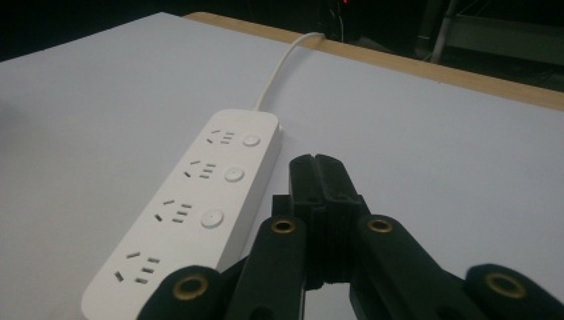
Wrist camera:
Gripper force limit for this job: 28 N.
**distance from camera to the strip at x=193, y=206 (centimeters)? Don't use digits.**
Twenty-one centimetres

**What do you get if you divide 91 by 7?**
91 divided by 7 is 13.

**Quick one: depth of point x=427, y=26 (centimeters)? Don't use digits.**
One hundred seventy-one centimetres

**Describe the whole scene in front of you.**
A white power strip with several outlets and round buttons lies on a pale tabletop, its white cord running towards the far edge. My dark gripper reaches in from the bottom of the view with its fingers together. The area beyond the table is dark.

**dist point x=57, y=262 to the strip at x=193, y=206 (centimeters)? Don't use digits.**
Eleven centimetres

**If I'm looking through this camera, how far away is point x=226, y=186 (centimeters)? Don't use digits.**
Twenty-two centimetres

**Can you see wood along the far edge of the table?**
Yes, there is a wooden edge along the far side of the table.

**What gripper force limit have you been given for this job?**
The gripper force limit is 28 N.

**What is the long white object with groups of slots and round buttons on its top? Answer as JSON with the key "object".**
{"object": "power strip"}

